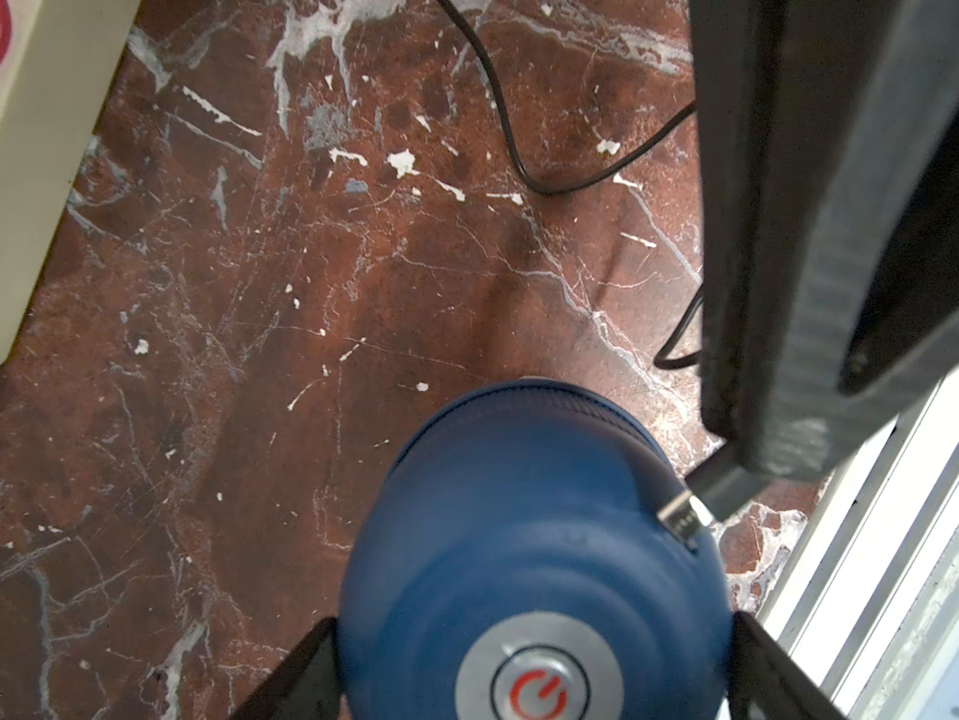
With depth held fixed, what translation aligns the gripper with the beige power strip at (x=23, y=115)? (in millimeters) Number only. Use signs: + is right and up. Answer: [-169, 99]
Would the gripper still be short of the beige power strip at (x=23, y=115) after advancing 50 millimetres in the direction it points? Answer yes or no. Answer: yes
